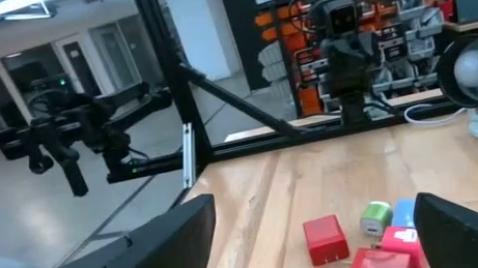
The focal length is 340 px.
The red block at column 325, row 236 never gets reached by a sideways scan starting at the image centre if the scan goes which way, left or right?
left

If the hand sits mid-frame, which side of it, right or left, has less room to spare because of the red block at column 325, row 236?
right

